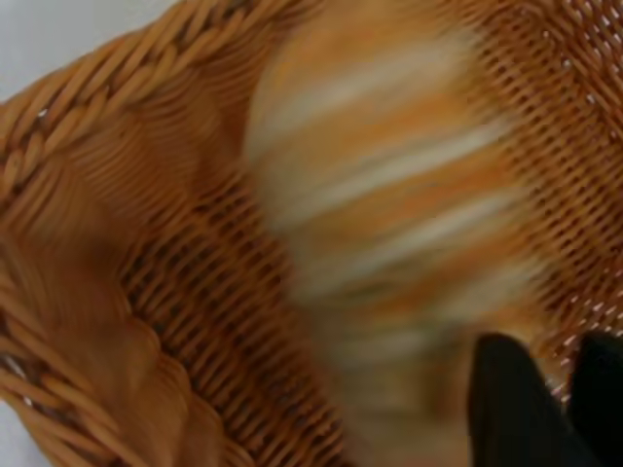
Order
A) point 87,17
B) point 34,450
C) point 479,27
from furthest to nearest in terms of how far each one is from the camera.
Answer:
point 479,27
point 87,17
point 34,450

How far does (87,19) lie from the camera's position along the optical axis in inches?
9.57

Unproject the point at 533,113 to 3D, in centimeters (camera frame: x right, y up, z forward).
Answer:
(10.9, 6.5, 30.5)

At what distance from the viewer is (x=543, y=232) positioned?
0.298 meters

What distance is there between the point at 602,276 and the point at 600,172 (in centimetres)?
5.4

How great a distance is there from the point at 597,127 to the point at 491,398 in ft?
0.841

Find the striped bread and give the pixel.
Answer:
(390,214)

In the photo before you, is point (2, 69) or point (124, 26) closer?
point (2, 69)

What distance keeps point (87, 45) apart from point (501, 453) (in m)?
0.225

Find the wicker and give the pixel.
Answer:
(97, 88)

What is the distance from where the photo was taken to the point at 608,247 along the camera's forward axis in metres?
0.308

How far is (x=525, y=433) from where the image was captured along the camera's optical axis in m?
0.089

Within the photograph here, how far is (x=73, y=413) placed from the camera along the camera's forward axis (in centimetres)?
14.5

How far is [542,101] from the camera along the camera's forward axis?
12.12 inches

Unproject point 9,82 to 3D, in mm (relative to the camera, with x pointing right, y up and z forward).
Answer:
(-116, 60, 227)

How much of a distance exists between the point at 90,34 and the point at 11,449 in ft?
0.527

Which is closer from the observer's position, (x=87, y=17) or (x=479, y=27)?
(x=87, y=17)

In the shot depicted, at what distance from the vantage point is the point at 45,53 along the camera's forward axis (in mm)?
235

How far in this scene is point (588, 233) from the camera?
1.001 ft
